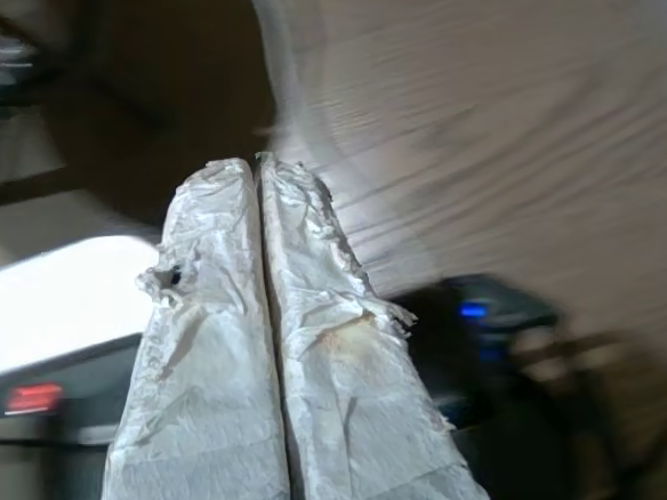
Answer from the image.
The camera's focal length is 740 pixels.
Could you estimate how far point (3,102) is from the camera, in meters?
Around 0.934m.
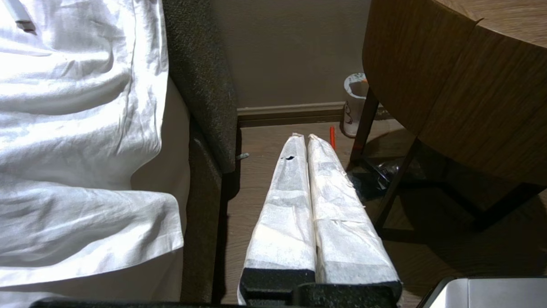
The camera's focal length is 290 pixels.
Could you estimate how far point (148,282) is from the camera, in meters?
Around 0.320m.
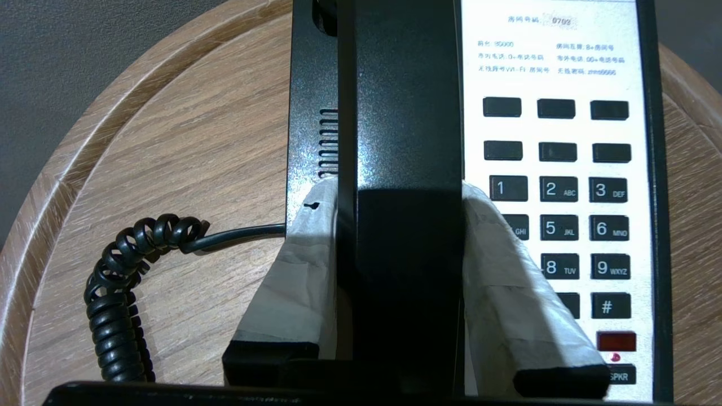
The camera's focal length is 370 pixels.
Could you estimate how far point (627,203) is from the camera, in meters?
Around 0.143m.
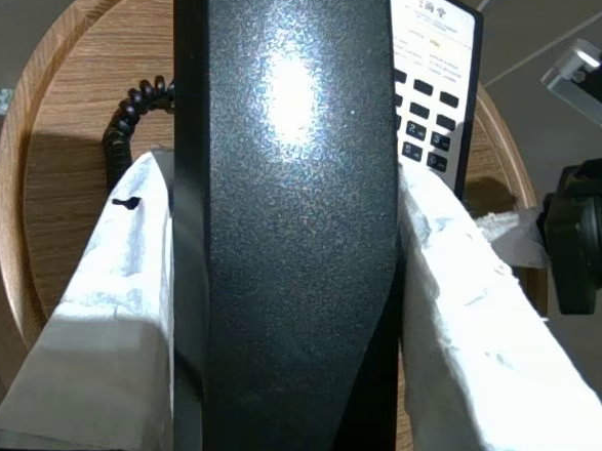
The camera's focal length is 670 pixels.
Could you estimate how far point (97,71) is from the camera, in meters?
Around 0.394m.
